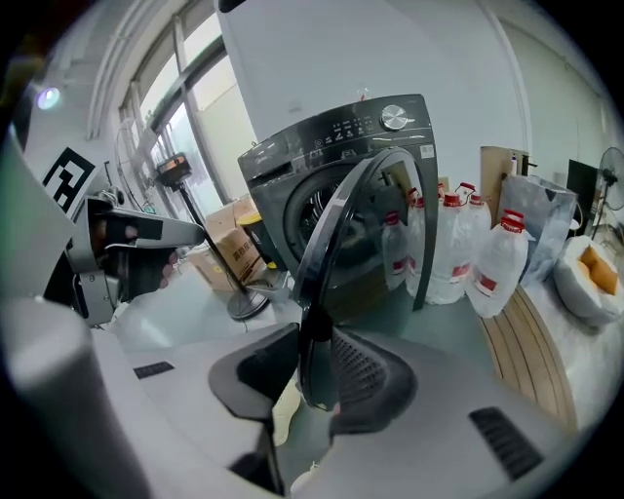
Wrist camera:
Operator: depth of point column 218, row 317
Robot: 44.1 inches, roughly.
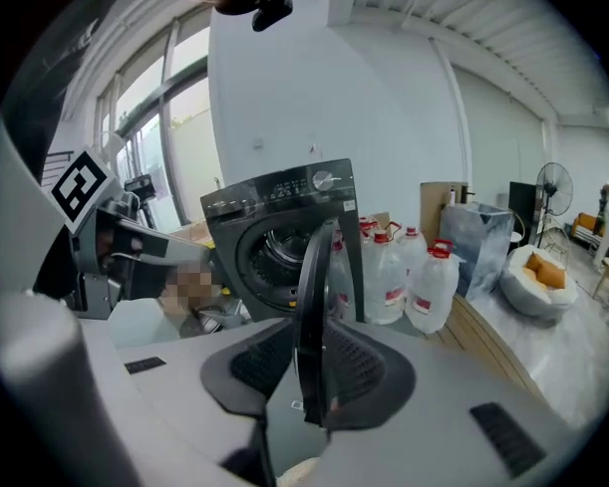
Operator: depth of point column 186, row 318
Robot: 43.4 inches, roughly.
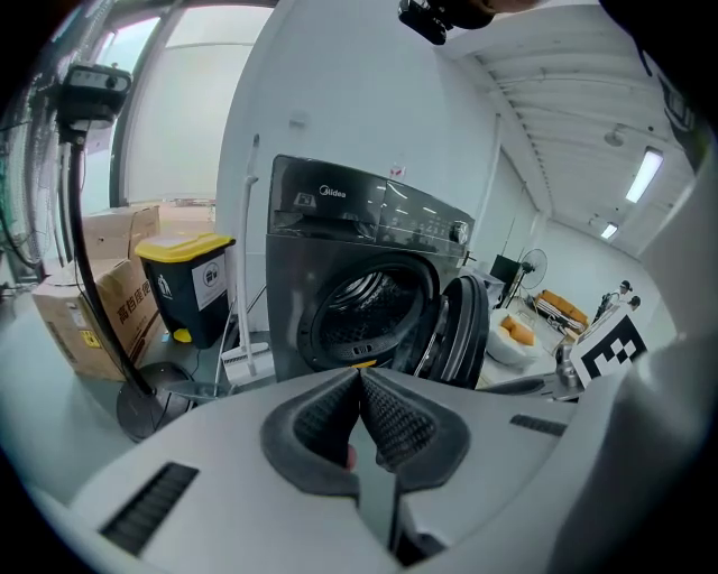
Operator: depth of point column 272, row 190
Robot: 9.8 inches, roughly.
